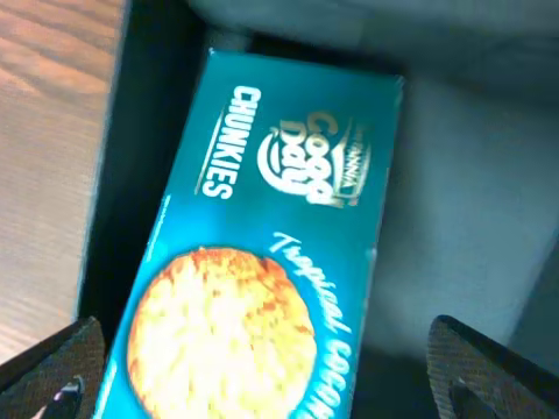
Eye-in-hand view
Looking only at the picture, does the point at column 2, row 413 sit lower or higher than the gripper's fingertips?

lower

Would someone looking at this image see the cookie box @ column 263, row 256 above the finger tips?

yes

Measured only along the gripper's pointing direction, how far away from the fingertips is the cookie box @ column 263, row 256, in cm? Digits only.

4.0

